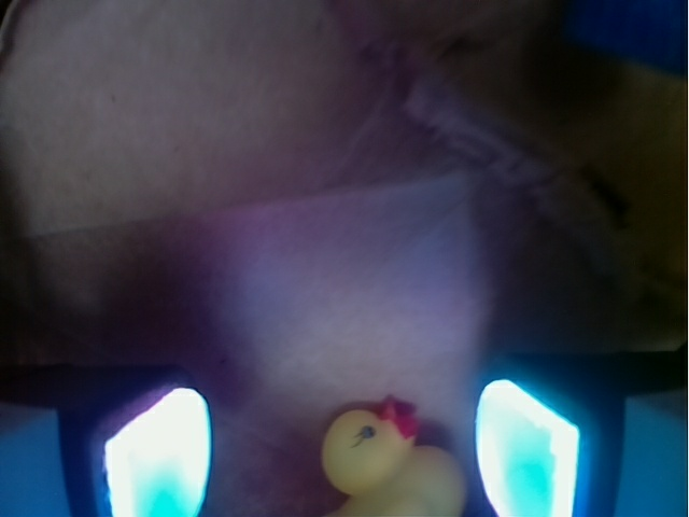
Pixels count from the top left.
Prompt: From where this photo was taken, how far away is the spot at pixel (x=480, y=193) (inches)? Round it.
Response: Approximately 2 inches

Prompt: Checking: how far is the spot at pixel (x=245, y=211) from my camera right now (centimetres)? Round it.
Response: Approximately 6 centimetres

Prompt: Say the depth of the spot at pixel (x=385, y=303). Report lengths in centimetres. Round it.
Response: Approximately 7 centimetres

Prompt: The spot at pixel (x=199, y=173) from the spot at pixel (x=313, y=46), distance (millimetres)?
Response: Approximately 27 millimetres

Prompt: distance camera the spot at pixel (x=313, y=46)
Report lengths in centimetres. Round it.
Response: Approximately 5 centimetres

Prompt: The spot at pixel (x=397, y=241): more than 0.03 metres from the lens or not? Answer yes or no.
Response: Yes

